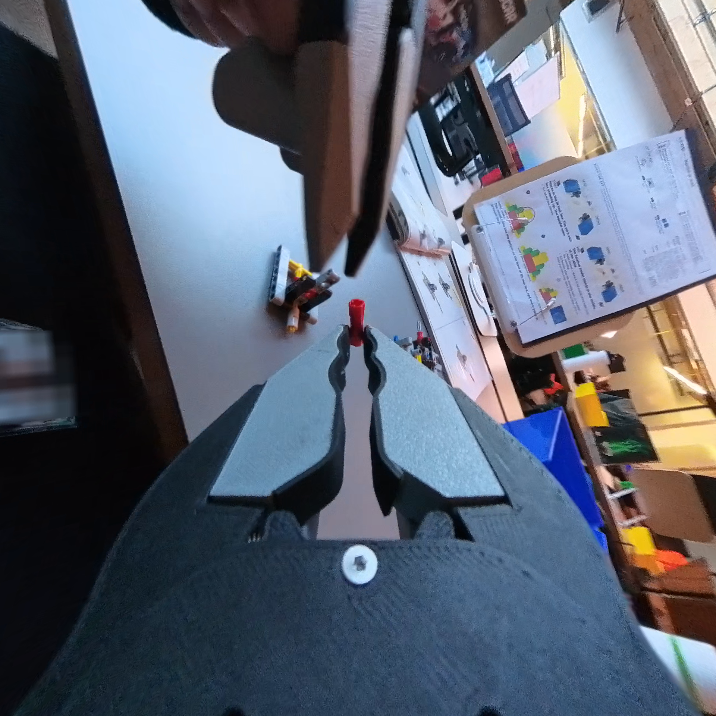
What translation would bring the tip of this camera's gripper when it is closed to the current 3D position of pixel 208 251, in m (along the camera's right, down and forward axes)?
(-0.095, -0.054, 0.040)

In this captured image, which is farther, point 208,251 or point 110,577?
point 208,251

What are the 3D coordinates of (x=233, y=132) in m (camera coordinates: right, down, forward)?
(-0.100, -0.181, 0.241)

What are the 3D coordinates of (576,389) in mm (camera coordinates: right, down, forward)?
(1425, 208, 1961)

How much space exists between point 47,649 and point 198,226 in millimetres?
206

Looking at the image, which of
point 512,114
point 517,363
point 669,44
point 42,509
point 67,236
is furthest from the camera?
point 669,44

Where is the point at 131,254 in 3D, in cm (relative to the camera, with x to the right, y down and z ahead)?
(-12.0, -5.5, 15.9)

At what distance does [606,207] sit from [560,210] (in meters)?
0.08

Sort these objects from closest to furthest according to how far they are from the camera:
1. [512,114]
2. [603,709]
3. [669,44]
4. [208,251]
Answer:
[603,709]
[208,251]
[512,114]
[669,44]

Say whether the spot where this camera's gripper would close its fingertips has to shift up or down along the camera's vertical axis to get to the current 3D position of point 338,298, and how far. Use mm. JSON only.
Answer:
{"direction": "up", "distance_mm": 43}

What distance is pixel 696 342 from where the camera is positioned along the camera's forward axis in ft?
15.89

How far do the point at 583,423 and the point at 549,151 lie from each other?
5.30 meters

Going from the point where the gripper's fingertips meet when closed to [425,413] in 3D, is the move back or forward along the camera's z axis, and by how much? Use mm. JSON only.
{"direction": "back", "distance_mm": 67}

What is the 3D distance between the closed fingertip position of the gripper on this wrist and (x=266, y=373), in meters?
0.08

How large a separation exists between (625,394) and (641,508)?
1327 millimetres

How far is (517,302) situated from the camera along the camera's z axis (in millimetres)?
571

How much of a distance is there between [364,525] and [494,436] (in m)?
0.18

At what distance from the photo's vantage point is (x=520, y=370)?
185.9cm

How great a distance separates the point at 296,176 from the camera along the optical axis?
29.2 centimetres

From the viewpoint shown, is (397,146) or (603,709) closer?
(603,709)

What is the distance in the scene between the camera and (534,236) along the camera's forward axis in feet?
1.86

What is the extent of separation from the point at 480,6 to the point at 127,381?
0.89m

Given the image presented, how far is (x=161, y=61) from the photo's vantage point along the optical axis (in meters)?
0.21

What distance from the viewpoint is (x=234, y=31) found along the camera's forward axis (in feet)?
0.39

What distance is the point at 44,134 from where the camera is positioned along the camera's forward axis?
5.79 inches

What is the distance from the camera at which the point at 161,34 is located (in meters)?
0.21

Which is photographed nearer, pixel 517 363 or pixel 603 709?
pixel 603 709
